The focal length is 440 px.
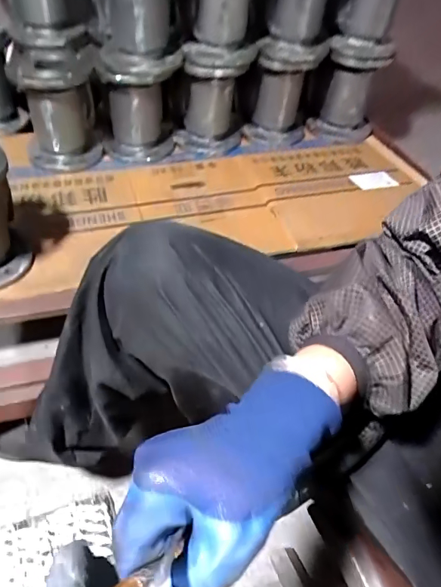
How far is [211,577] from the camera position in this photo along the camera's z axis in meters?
0.194

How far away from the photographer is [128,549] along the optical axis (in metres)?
0.209

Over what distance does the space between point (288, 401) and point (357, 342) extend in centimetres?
6.4

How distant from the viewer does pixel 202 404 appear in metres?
0.438

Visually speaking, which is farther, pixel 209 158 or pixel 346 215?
pixel 209 158

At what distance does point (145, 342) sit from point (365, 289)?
0.654 feet

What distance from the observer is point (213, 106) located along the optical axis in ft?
3.726

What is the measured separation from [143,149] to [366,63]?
54.5 centimetres

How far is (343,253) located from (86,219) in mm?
546

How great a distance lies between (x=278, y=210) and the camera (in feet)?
3.312

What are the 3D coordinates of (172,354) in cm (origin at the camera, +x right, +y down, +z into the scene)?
(-4.3, 5.6, 39.3)

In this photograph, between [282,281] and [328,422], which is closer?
[328,422]

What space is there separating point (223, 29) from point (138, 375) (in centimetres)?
90.4

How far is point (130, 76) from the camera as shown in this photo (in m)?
0.982

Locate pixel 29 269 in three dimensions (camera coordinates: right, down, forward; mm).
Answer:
(-361, -44, 822)

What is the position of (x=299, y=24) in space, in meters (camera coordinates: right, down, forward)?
(0.161, -0.554, 0.995)

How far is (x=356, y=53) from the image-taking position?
109.3 cm

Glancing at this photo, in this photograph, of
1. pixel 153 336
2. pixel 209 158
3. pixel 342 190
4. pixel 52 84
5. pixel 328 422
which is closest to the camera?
pixel 328 422

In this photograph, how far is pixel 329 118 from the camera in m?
1.226

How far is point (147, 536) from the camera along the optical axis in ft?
0.681

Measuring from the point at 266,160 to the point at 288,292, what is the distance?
2.659 feet

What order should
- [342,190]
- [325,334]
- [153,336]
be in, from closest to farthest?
1. [325,334]
2. [153,336]
3. [342,190]

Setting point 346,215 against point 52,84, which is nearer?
point 52,84
